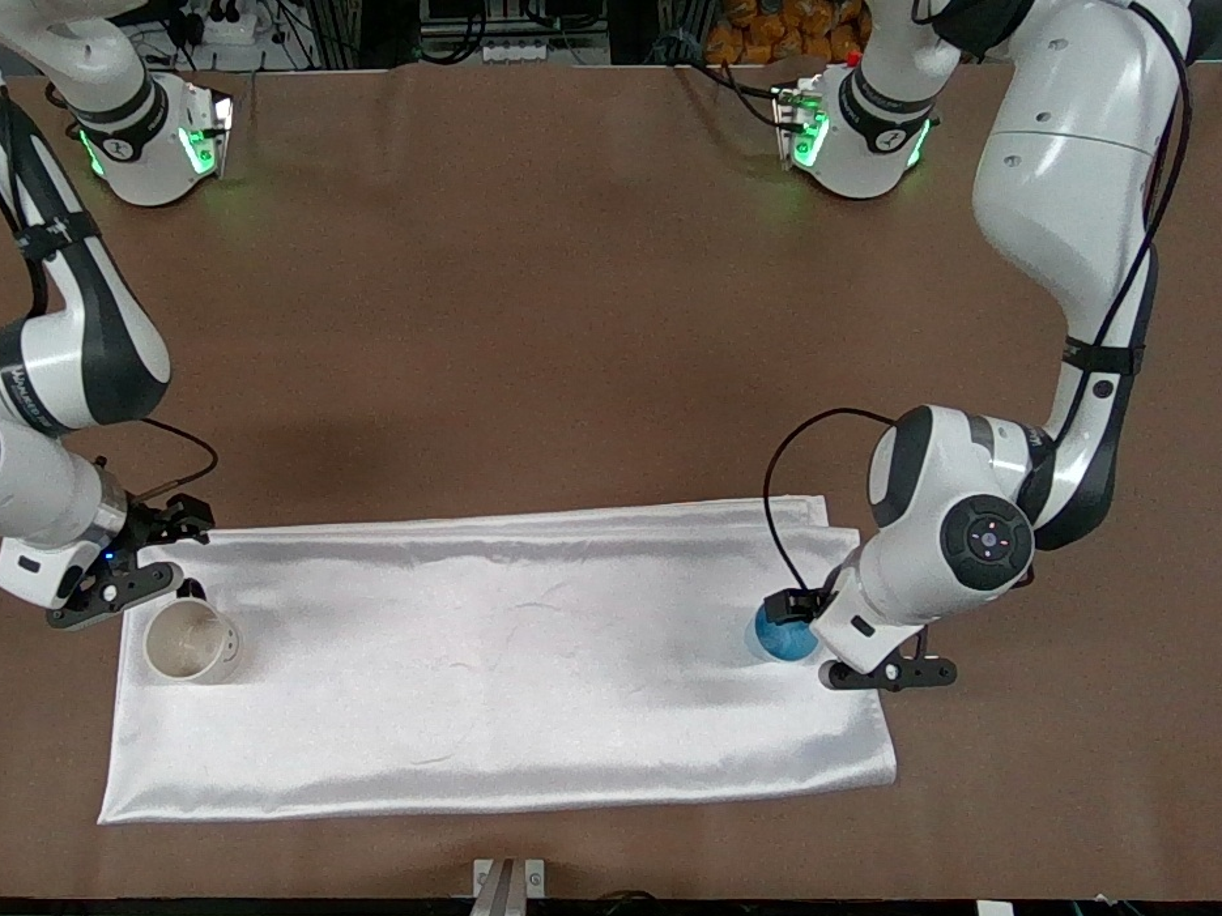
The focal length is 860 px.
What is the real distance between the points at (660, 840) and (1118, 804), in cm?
51.7
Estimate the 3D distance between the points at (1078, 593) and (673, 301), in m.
0.622
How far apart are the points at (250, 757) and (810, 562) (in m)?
0.712
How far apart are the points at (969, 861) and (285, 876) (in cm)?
76.0
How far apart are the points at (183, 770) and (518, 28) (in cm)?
187.7
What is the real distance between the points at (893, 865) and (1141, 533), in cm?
53.0
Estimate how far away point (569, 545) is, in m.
1.066
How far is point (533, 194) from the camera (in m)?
1.255
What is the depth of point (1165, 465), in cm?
111.3
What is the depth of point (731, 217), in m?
1.247
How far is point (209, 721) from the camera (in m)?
1.017
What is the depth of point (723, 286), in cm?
120.9
